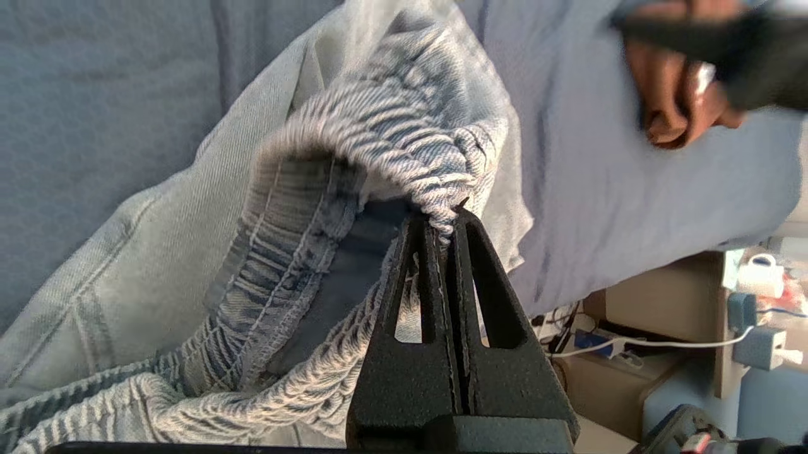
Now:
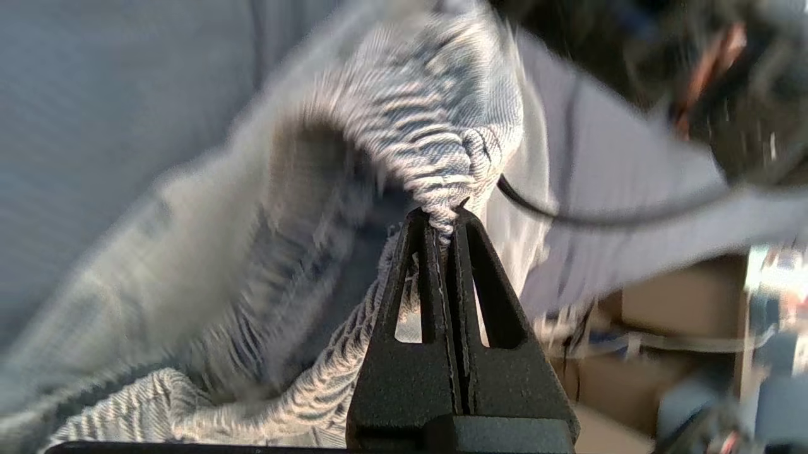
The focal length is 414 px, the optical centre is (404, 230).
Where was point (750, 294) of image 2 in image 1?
[727, 291]
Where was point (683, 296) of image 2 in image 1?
[665, 295]
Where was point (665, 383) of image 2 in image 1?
[649, 382]
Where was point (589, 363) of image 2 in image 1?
[574, 363]
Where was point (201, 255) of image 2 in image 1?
[168, 276]
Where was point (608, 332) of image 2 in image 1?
[593, 331]
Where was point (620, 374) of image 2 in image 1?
[605, 373]
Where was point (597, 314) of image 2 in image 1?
[582, 314]
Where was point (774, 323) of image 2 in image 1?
[751, 318]
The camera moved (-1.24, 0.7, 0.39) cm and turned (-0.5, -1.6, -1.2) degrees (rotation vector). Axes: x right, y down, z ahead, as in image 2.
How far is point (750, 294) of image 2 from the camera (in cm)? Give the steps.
In image 1: (727, 291)
Lens distortion: small
Without the rotation = (727, 291) rotated by (0.5, 1.6, 1.2) degrees = (744, 296)
Shift in x = 744 - 750 = -6 px, too small to triangulate
Estimated depth ≈ 109.7 cm
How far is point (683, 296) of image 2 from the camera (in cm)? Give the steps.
In image 1: (665, 295)
Lens distortion: small
Without the rotation = (665, 295) rotated by (0.5, 1.6, 1.2) degrees = (680, 298)
Shift in x = 680 - 683 = -3 px, too small to triangulate
Estimated depth ≈ 125.4 cm
